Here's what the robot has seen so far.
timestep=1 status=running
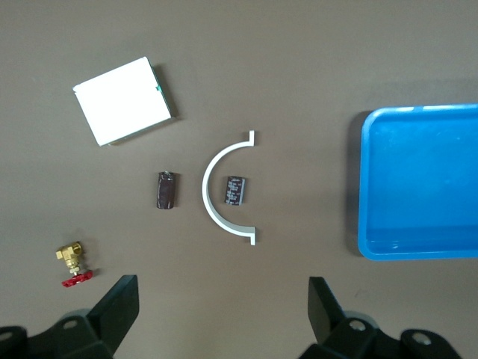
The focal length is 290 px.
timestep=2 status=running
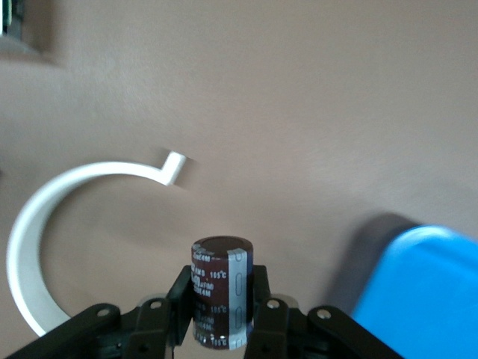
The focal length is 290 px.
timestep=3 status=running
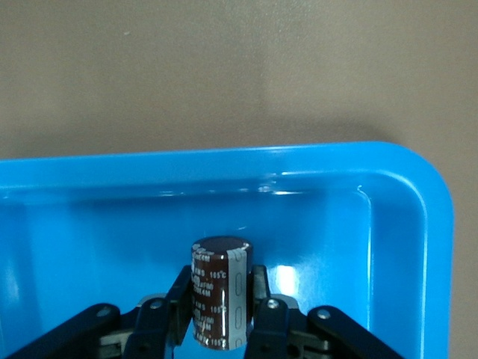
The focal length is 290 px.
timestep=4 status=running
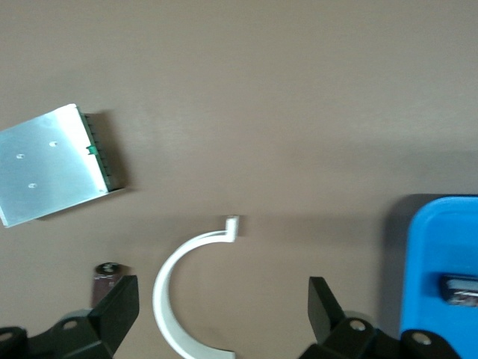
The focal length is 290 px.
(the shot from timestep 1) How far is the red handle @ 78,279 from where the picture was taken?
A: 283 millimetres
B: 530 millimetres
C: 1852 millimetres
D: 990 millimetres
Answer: B
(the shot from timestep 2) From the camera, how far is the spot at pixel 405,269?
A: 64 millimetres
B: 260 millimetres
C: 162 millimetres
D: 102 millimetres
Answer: B
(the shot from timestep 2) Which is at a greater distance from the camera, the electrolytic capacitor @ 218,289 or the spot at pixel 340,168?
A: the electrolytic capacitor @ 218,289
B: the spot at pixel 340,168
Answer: B
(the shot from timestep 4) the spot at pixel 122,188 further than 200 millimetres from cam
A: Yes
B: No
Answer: A
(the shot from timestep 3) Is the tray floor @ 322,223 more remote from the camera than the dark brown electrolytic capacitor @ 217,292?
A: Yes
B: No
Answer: A
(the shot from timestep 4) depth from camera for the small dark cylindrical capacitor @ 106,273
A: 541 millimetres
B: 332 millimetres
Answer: B
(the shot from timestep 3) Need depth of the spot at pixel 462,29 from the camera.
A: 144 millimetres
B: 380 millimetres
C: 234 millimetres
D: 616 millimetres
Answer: A
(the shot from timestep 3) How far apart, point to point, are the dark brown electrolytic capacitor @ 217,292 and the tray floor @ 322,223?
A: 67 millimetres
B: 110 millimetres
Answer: A
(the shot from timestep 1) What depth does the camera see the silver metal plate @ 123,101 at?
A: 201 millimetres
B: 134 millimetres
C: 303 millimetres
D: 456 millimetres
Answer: D
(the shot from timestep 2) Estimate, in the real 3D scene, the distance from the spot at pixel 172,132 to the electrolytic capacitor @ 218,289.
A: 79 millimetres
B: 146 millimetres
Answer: B
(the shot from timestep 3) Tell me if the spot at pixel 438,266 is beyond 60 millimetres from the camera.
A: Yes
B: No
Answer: A
